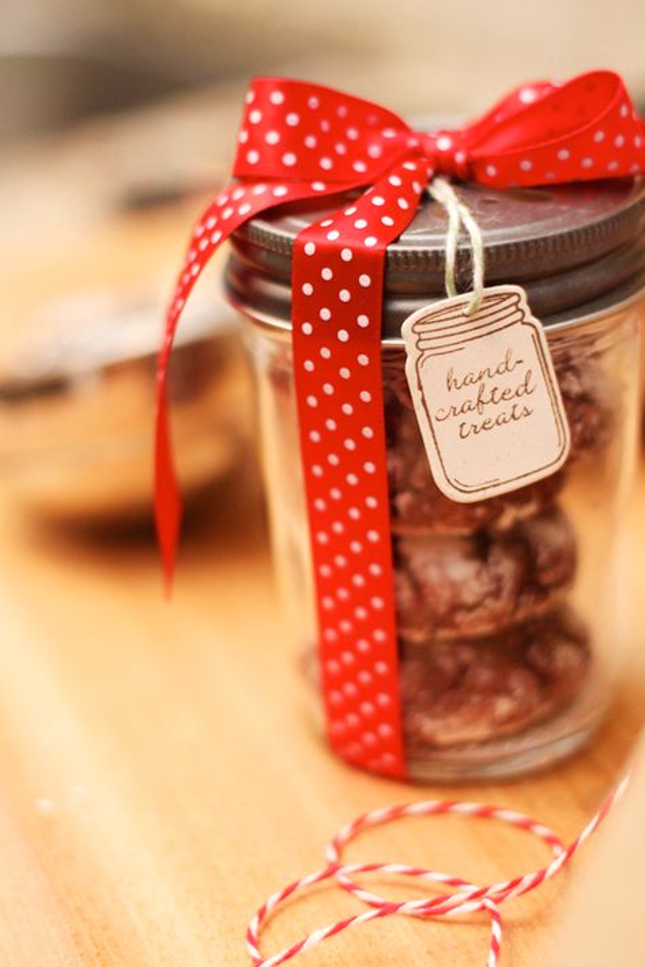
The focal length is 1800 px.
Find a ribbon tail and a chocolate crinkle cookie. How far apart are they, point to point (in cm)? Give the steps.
Ribbon tail: pixel (195, 261), depth ≈ 39.0 cm
Chocolate crinkle cookie: pixel (490, 683), depth ≈ 40.4 cm
Difference in the image plane ≈ 11.4 cm
Depth difference = 40.4 − 39.0 = 1.4 cm
Distance = √(difference in the image plane² + depth difference²) = √(11.4² + 1.4²) = 11.5 cm
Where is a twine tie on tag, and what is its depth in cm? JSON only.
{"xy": [452, 241], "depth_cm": 35.9}
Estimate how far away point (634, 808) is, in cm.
31.6
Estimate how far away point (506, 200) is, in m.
0.377
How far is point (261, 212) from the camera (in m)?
0.383
